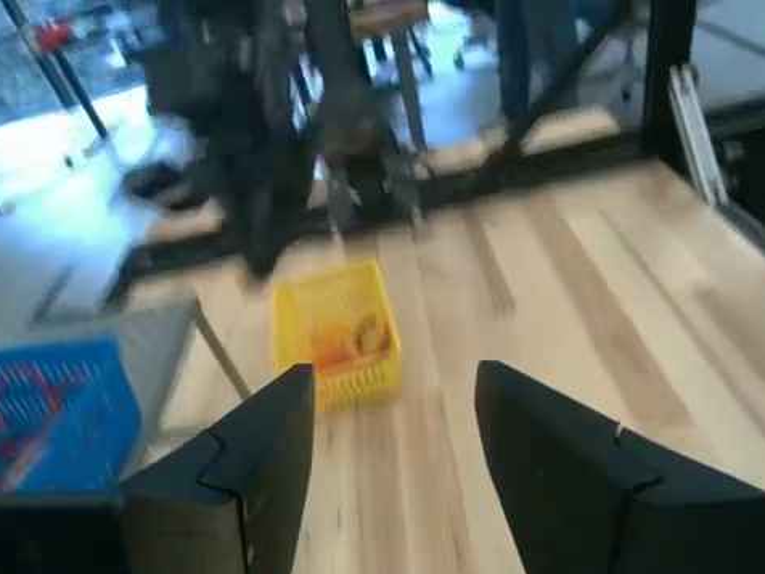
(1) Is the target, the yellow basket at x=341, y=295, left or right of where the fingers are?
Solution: left
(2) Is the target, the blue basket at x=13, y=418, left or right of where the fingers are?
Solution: left
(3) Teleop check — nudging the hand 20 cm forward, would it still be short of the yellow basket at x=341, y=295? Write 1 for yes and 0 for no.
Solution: 1
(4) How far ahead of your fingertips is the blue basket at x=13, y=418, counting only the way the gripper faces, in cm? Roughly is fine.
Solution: 17
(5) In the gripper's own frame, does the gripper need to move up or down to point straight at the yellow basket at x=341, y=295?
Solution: down
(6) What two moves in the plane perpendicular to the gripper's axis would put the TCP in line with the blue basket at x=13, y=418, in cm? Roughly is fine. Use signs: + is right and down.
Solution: [-22, 12]
